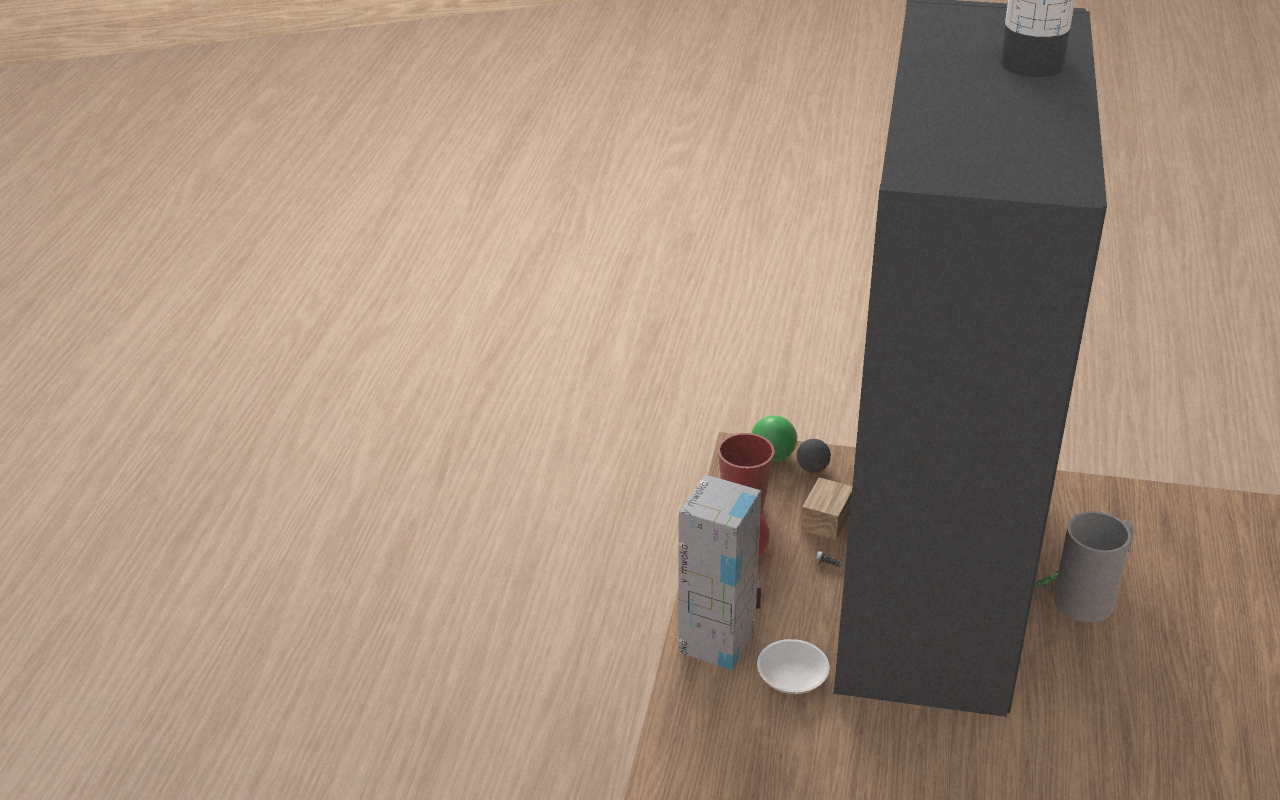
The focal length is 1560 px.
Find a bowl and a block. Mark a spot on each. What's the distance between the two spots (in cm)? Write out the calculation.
Bowl: pixel (793, 666), depth ≈ 169.4 cm
Block: pixel (826, 508), depth ≈ 185.2 cm
Gap in the image plane ≈ 17.0 cm
Depth gap = 185.2 - 169.4 = 15.8 cm
Total distance = √(gap in the image plane² + depth gap²) = √(17.0² + 15.8²) = 23.2 cm
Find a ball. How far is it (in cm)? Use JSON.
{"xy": [777, 435], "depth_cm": 194.3}
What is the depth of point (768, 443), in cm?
186.4
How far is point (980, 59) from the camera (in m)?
1.504
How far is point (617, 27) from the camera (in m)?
4.604
